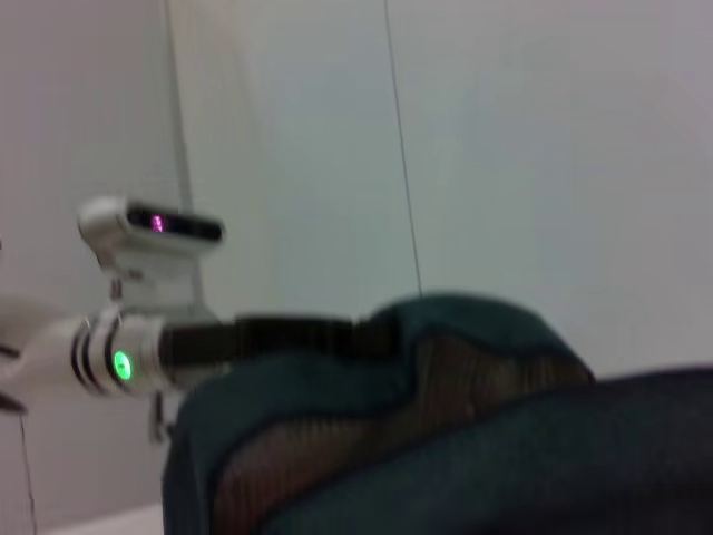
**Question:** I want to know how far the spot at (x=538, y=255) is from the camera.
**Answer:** 56.3 cm

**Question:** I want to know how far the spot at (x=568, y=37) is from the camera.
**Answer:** 51.6 cm

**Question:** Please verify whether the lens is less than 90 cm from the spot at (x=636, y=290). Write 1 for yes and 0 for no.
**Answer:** 1

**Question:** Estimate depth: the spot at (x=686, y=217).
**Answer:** 45.8 cm

